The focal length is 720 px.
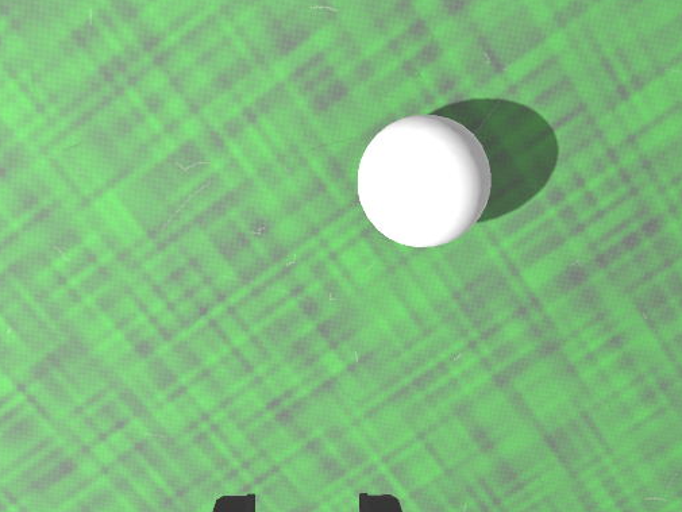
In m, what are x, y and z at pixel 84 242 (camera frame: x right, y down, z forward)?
(-0.091, -0.005, 0.251)

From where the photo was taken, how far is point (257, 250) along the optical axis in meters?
0.26

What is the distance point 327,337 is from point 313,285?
2.0 centimetres

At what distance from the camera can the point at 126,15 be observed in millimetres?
236

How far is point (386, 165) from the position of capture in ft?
0.71

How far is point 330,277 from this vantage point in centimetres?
26.1

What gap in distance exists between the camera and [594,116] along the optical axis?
25.5cm

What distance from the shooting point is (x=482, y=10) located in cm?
24.4

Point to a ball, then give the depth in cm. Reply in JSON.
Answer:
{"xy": [424, 180], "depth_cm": 21.3}

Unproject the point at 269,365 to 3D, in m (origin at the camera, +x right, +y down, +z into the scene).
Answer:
(-0.027, 0.041, 0.266)

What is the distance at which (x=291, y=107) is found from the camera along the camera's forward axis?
0.808 feet

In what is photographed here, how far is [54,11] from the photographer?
234mm

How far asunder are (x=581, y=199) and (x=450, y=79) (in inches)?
2.52

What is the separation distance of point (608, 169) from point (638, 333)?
6.3 cm
